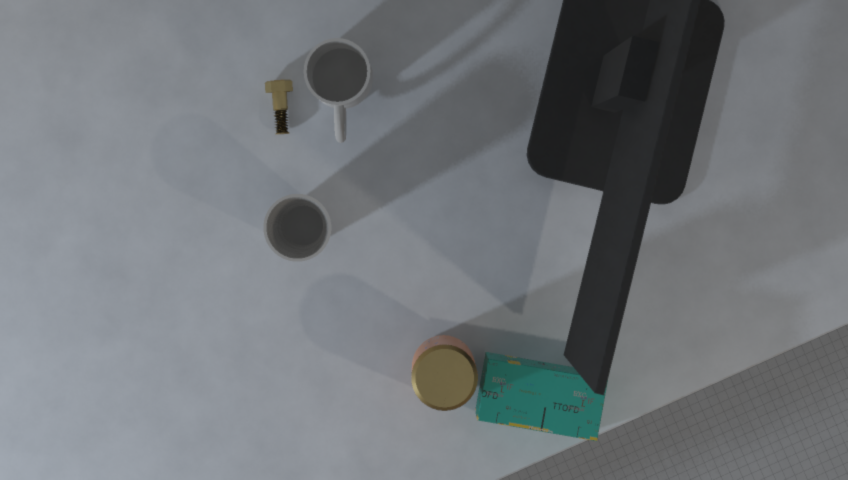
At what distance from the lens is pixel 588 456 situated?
2682mm

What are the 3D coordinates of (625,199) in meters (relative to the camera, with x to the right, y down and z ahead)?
(0.179, -0.036, 1.688)

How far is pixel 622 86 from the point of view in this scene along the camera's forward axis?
170.7 cm

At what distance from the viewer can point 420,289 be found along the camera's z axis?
6.538 feet

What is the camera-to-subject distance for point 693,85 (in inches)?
77.81

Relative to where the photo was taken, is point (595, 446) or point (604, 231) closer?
point (604, 231)

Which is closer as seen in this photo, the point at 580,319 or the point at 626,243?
the point at 626,243

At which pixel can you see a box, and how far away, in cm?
(538, 397), 191.7 cm

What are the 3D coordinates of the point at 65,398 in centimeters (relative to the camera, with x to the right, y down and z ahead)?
(-37.7, 16.7, 199.6)

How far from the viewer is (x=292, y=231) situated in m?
1.987

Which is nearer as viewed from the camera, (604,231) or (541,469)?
(604,231)

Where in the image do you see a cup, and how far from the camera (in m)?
[297, 227], 1.986 m

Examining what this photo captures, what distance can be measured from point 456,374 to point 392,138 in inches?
10.76

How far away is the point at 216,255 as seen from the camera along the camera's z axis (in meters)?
1.991

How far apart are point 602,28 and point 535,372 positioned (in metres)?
0.366

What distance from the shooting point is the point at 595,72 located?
1.976 meters

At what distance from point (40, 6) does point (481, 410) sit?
0.624 meters

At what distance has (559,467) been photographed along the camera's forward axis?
2682 millimetres

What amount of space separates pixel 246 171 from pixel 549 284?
33.9 cm
